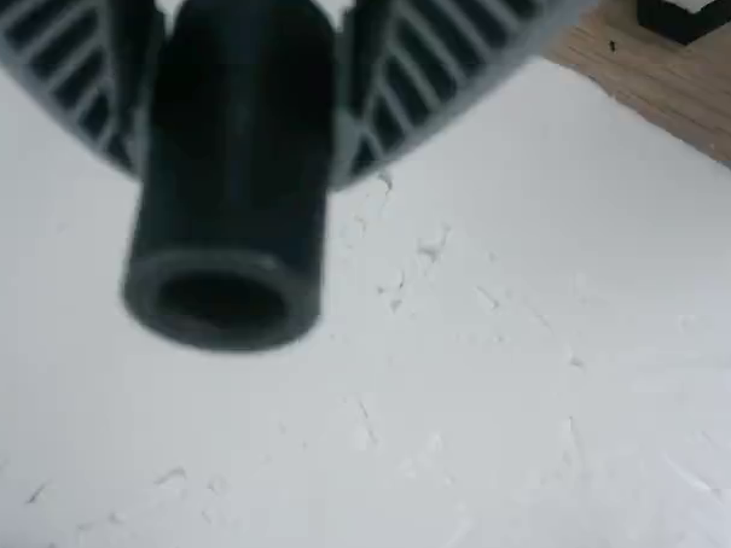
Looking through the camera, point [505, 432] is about 9.9 inches away.
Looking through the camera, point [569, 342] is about 9.7 inches away.
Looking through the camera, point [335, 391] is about 9.6 inches away.
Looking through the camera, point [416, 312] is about 9.5 inches away.
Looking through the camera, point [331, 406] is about 9.6 inches away.
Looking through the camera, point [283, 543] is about 9.9 inches away.
